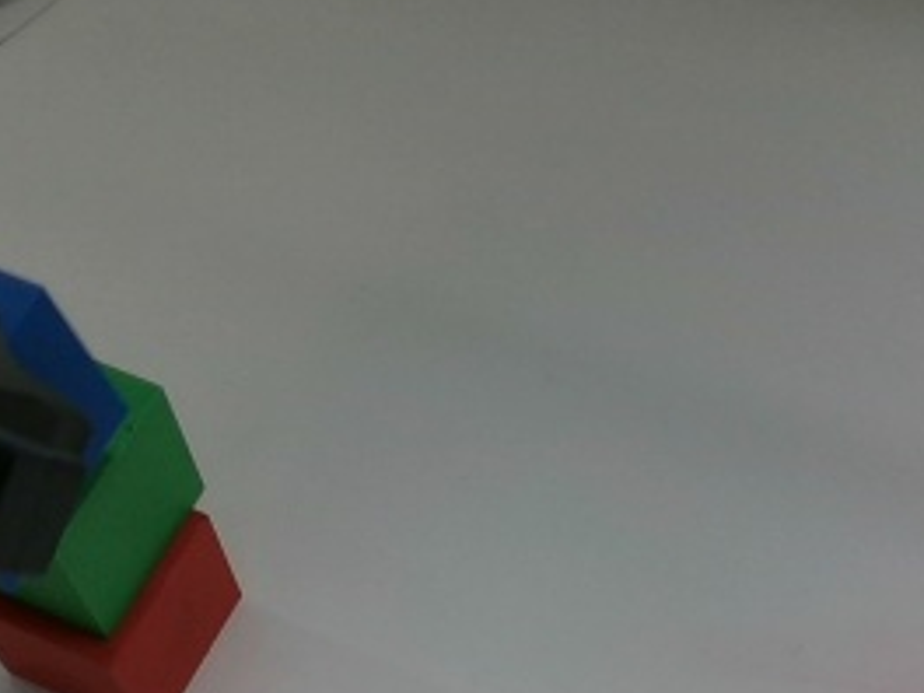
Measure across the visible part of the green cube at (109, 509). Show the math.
True size ≈ 6.2 cm
Opposite edges: (56, 613), (166, 399)
Size in pixels = √((166 − 56)² + (613 − 399)²) = 241 px
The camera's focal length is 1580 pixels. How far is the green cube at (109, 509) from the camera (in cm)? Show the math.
Distance from the camera = focal length × true size ÷ size in pixels = 1580 × 6.2 ÷ 241 = 40.6 cm
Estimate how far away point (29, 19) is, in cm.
59.4
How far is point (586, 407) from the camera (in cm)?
49.8
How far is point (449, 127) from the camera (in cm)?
55.8
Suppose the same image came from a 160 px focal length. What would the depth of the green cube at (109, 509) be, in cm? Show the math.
Distance from the camera = focal length × true size ÷ size in pixels = 160 × 6.2 ÷ 241 = 4.1 cm
